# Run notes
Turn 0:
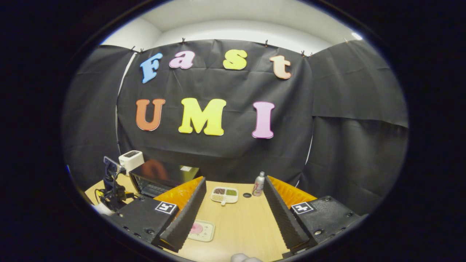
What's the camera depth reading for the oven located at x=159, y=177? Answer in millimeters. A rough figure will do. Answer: I'd say 433 millimeters.
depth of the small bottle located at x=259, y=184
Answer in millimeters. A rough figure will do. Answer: Close to 608 millimeters.
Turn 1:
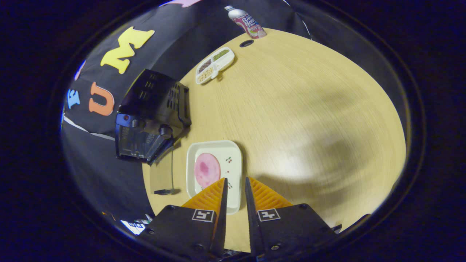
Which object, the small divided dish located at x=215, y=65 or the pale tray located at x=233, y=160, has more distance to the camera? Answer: The small divided dish is the farther one.
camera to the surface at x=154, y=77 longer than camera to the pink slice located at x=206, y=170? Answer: Yes
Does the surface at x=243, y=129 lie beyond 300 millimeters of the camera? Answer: No
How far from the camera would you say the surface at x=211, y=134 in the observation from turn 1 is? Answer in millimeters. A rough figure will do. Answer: Maybe 247 millimeters.
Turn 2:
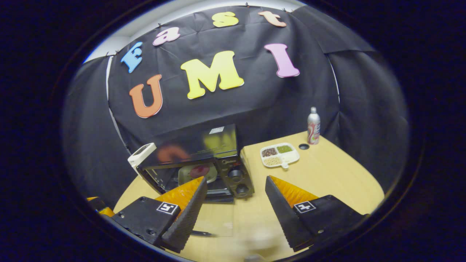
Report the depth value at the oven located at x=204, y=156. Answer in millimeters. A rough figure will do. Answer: 265 millimeters.
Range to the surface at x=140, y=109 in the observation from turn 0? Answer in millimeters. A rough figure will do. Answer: Depth: 756 millimeters.
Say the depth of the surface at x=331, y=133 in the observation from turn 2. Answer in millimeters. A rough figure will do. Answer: The surface at x=331, y=133 in the observation from turn 2 sits about 681 millimeters away.
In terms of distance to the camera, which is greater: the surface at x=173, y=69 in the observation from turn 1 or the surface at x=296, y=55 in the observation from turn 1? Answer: Farther: the surface at x=173, y=69 in the observation from turn 1
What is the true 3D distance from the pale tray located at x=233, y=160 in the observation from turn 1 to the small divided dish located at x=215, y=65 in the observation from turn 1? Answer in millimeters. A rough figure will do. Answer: I'd say 310 millimeters.
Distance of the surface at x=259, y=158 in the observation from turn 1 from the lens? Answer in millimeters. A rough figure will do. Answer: 170 millimeters.
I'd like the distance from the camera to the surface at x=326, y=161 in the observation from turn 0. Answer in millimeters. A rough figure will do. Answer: About 584 millimeters from the camera.
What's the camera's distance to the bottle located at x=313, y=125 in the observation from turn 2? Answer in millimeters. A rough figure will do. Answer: Looks like 443 millimeters.
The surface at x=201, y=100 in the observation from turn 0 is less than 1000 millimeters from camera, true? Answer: Yes
